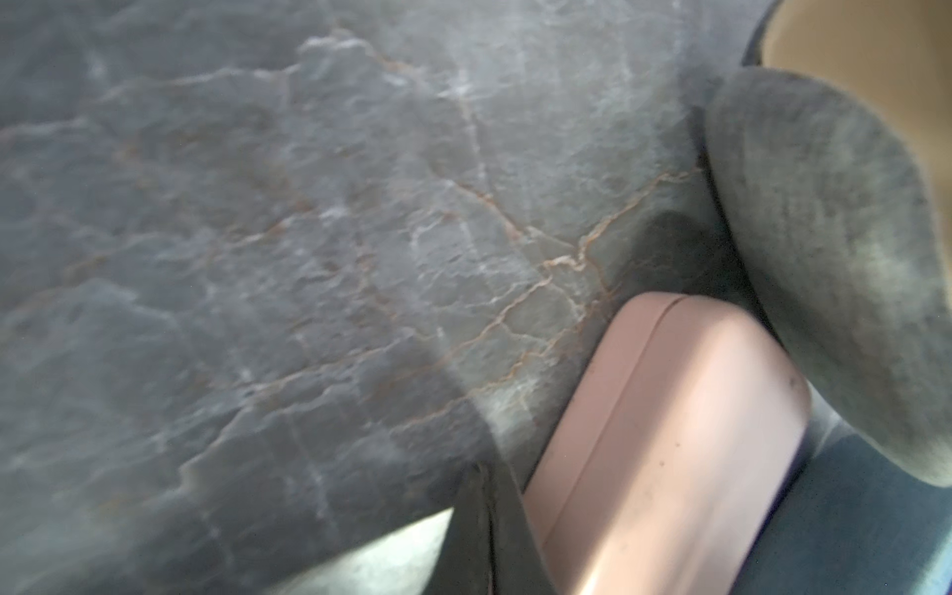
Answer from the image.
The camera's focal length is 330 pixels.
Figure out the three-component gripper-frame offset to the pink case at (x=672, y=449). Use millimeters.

To get to the pink case at (x=672, y=449): 47 mm right, 20 mm up and 6 mm back.

